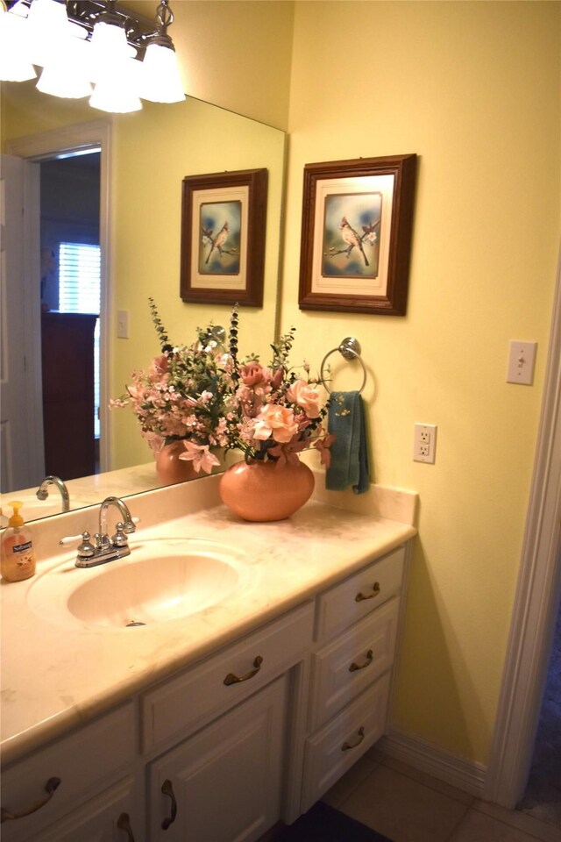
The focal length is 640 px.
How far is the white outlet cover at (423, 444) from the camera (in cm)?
187.5
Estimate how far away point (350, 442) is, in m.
1.950
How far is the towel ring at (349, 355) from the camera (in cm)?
197.8
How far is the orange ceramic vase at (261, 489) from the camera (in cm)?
179.6
